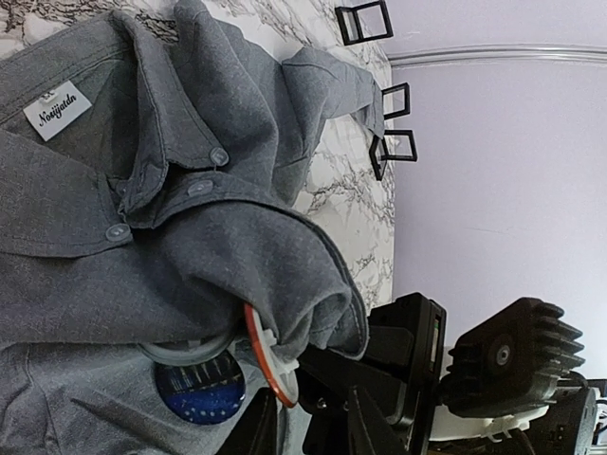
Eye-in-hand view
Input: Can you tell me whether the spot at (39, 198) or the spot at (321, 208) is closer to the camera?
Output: the spot at (39, 198)
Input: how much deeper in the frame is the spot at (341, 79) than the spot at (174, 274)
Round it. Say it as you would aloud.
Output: twenty-three centimetres
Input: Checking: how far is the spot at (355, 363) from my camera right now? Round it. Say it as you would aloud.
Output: thirteen centimetres
